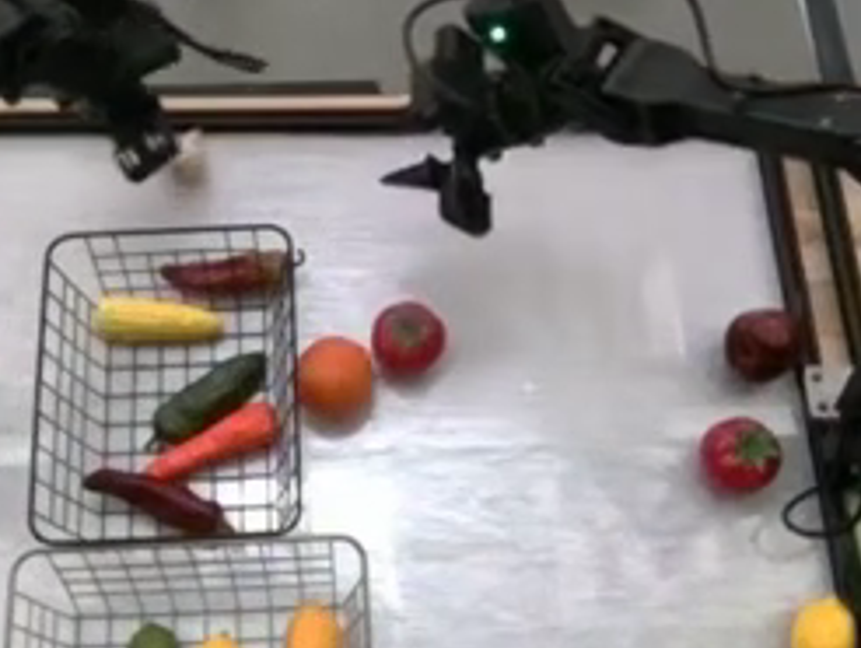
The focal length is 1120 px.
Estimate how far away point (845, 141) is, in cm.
71.5
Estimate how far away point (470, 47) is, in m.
0.97
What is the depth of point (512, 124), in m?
0.90
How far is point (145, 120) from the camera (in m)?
0.97
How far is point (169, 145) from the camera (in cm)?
96.5
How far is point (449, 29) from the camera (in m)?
0.96
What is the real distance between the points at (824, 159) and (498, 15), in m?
0.25
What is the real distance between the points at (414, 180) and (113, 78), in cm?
27.3
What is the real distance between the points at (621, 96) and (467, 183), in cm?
15.5
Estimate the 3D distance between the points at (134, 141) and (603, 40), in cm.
40.4
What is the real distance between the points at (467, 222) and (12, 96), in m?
0.38
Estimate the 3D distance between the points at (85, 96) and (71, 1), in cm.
9.3
